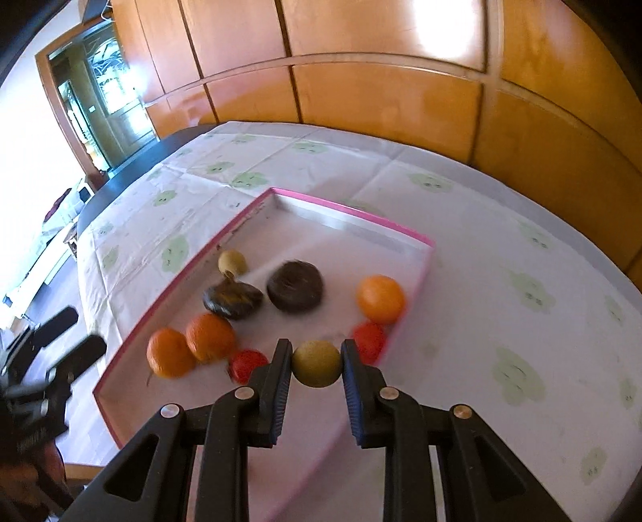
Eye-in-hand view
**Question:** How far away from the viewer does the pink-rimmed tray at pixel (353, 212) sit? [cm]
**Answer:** 23.1 centimeters

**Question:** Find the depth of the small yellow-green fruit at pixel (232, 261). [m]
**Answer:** 0.220 meters

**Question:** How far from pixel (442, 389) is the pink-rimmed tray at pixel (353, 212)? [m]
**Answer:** 0.177 meters

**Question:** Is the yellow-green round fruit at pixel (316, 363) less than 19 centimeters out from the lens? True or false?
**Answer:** True

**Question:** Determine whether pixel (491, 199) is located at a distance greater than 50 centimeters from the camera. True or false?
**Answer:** False

